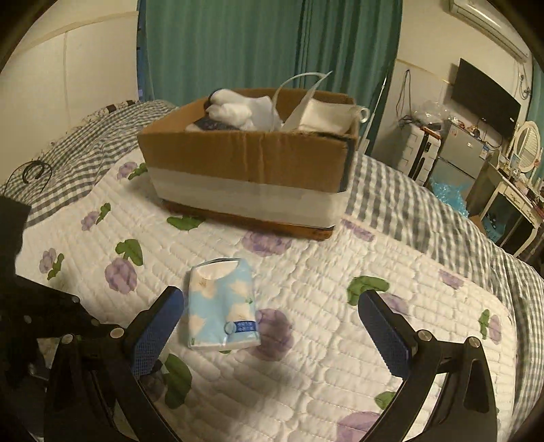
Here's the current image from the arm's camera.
Pixel (171, 173) or pixel (212, 307): which one is nearer the camera? Reply in plain English. Going with pixel (212, 307).
Along the viewing direction, how far away is pixel (270, 81)? Reply in plain English. It's about 143.4 cm away.
I need to know which is nearer the camera, pixel (123, 213) or pixel (313, 188). Reply in plain English. Pixel (313, 188) is the nearer one.
Checking: how far is pixel (428, 116) from my camera right now? Reply in plain English. Its depth is about 103.4 cm.
Tell me the distance from the camera to pixel (333, 109). Reply in plain English. I'd estimate 18.1 cm.
How far is pixel (171, 173) from pixel (123, 213)? Reply in plain English. Roughly 11.3 cm in a straight line.
